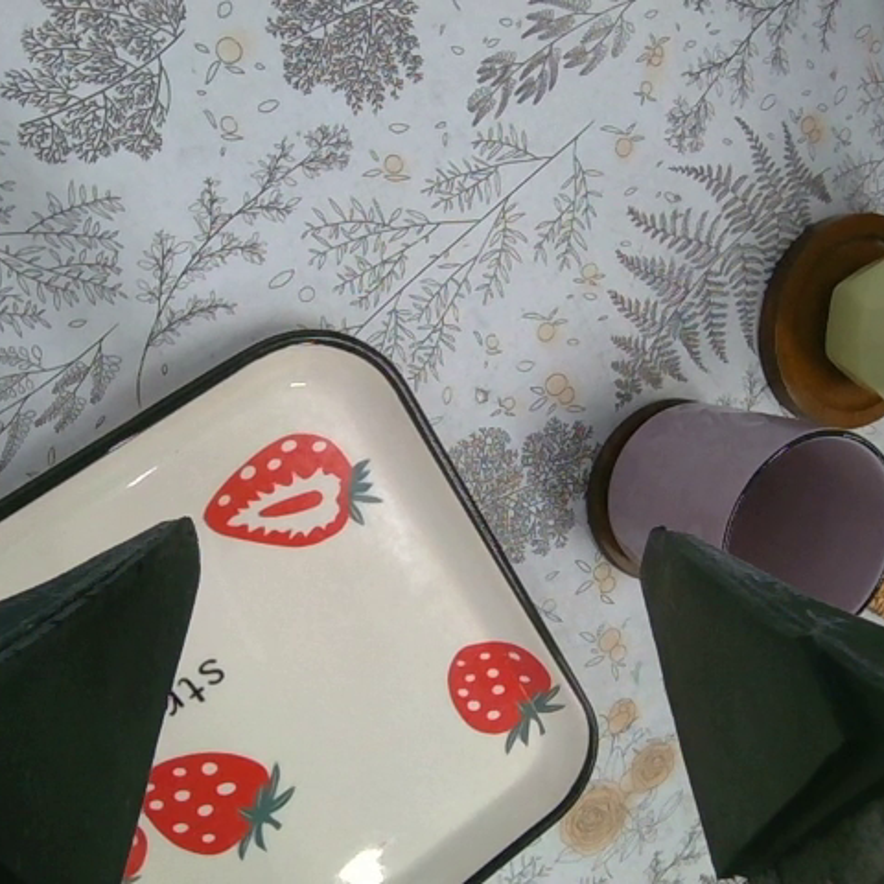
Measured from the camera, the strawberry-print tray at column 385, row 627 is 34 centimeters away.
